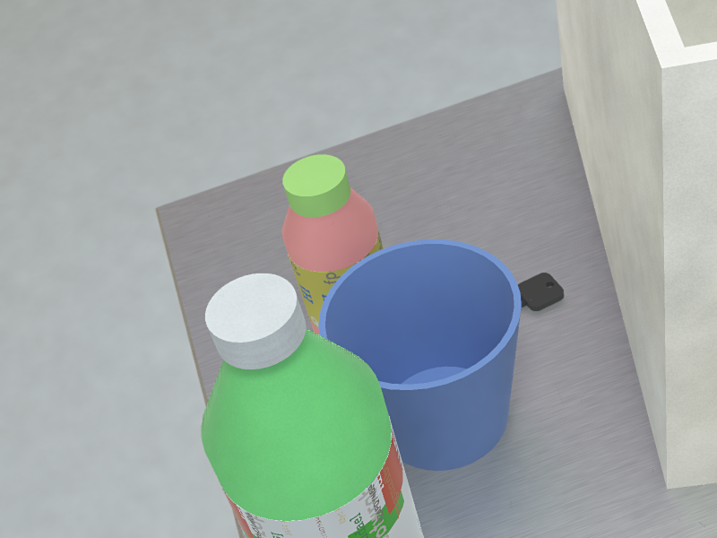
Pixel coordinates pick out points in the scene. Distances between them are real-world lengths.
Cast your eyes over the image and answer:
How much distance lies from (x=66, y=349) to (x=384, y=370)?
138.6 cm

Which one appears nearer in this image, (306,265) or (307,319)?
(306,265)

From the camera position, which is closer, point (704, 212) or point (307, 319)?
point (704, 212)

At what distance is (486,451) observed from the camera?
0.515 metres

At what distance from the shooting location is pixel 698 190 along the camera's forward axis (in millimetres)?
369

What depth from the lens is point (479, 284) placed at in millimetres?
514

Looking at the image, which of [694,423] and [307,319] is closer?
[694,423]

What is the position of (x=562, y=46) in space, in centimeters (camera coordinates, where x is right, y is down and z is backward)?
(12.1, -13.2, -66.5)

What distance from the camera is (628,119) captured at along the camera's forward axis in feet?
1.398

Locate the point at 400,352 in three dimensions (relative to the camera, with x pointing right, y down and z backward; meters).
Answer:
(0.020, 0.041, -0.545)

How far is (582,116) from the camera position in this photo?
610 millimetres

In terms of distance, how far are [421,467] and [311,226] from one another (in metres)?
0.123

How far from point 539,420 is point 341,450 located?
0.178 m

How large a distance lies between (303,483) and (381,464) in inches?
1.31

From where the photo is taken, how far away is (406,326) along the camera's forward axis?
540mm

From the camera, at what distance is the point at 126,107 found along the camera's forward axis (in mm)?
2315

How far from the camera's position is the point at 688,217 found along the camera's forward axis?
1.239 feet
